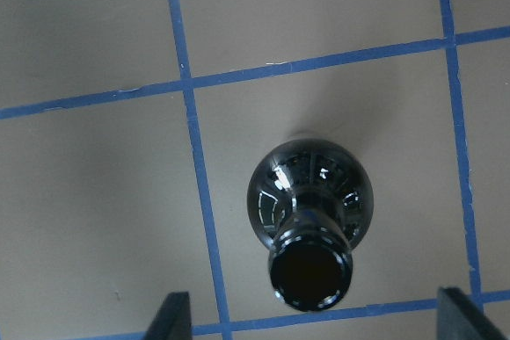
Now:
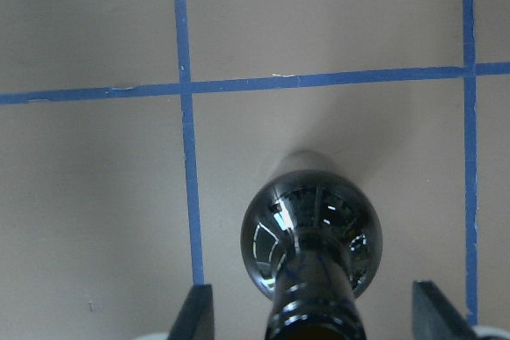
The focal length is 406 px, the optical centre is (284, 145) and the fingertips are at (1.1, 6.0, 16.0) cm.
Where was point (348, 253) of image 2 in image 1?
[342, 207]
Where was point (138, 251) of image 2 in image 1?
[157, 240]
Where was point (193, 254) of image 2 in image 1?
[208, 238]
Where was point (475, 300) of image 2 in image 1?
[476, 257]
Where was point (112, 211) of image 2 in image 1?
[129, 205]
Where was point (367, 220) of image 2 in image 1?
[358, 180]
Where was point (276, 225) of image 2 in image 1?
[275, 188]
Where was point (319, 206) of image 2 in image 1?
[314, 168]
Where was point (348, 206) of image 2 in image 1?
[340, 167]
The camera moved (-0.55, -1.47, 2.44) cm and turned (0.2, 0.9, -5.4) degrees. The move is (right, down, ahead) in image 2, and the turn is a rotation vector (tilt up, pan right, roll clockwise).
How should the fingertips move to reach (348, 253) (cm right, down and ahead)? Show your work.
Same point in image 1: (342, 207)
Lens distortion: small
Without the rotation = (342, 207) rotated by (-0.2, -0.9, 5.4) degrees = (329, 213)
Shift in y = 213 − 253 = -40 px
Pixels from centre = 213 − 145 = 68 px
Depth = (focal length × move down − pixels from centre × move ahead) / shift = (406 × (-1.47) − 68 × 2.44) / (-40) = (-596.82 − 165.92) / (-40) = -762.74 / (-40) = 19.1 cm
Right of the camera = (x − centre x) × depth / focal length = (348 − 284) × 19.1 / 406 = 3.0 cm
Down from the camera = (y − centre y) × depth / focal length = (253 − 145) × 19.1 / 406 = 5.1 cm
Offset = (right, down, depth) − fingertips = (3.0, 5.1, 19.1) − (1.1, 6.0, 16.0) = (1.9, -0.9, 3.1) cm
Would closing now pinch that exact spot? no
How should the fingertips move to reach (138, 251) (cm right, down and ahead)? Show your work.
Same point in image 1: (157, 240)
Lens distortion: small
Without the rotation = (157, 240) rotated by (-0.2, -0.9, 5.4) degrees = (141, 229)
Shift in y = 229 − 251 = -22 px
Pixels from centre = 229 − 145 = 84 px
Depth = (focal length × move down − pixels from centre × move ahead) / shift = (406 × (-1.47) − 84 × 2.44) / (-22) = (-596.82 − 204.96) / (-22) = -801.78 / (-22) = 36.4 cm
Right of the camera = (x − centre x) × depth / focal length = (138 − 284) × 36.4 / 406 = -13.1 cm
Down from the camera = (y − centre y) × depth / focal length = (251 − 145) × 36.4 / 406 = 9.5 cm
Offset = (right, down, depth) − fingertips = (-13.1, 9.5, 36.4) − (1.1, 6.0, 16.0) = (-14.2, 3.5, 20.4) cm
Would closing now pinch that exact spot? no
